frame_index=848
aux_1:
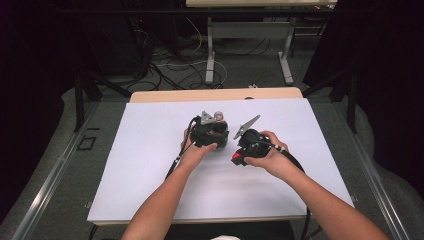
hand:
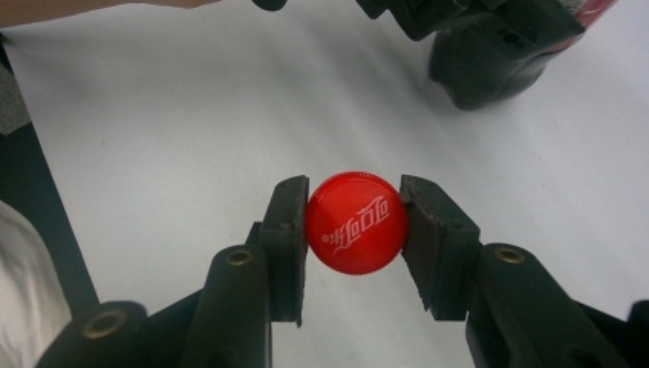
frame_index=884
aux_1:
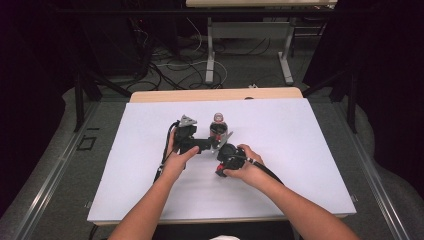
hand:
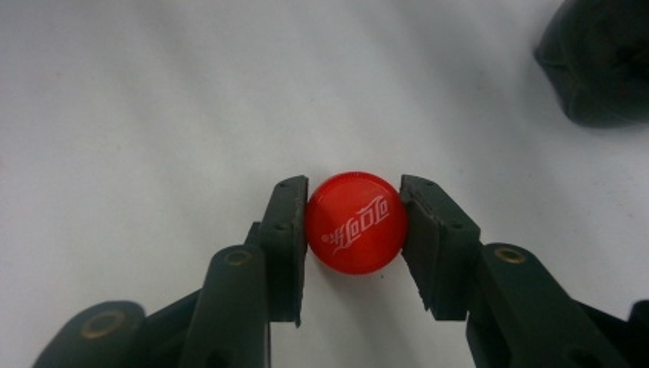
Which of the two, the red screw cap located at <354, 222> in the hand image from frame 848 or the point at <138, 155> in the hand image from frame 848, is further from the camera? The point at <138, 155> in the hand image from frame 848 is further.
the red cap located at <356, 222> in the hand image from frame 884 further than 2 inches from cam yes
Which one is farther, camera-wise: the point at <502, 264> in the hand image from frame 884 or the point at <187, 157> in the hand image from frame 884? The point at <187, 157> in the hand image from frame 884 is deeper.
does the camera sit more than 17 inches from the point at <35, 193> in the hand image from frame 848 no
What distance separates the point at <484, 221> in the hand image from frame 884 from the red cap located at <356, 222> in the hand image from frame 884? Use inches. Around 2.1 inches.
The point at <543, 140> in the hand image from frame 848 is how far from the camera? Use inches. 7.8 inches, roughly.
